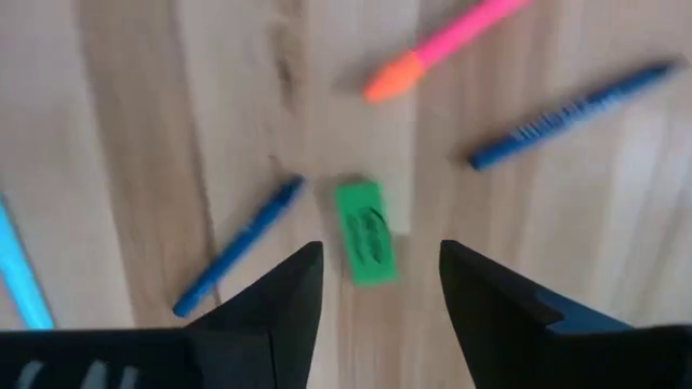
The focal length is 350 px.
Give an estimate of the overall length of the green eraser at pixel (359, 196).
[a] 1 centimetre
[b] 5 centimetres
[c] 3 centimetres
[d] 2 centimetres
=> [b]
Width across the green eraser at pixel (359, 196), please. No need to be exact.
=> 2 centimetres
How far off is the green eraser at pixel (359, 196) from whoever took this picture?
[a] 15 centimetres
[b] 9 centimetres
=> [a]
